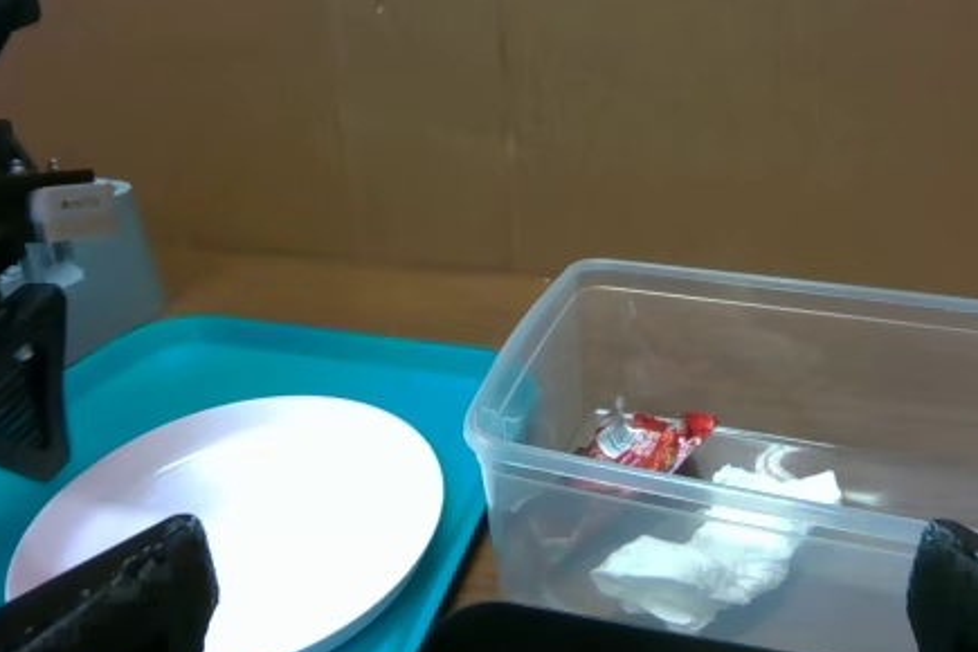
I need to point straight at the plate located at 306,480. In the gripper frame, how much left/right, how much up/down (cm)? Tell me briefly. Move 13.2 centimeters to the left and 17.6 centimeters down.
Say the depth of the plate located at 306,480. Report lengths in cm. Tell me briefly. The plate located at 306,480 sits about 37.8 centimeters away.
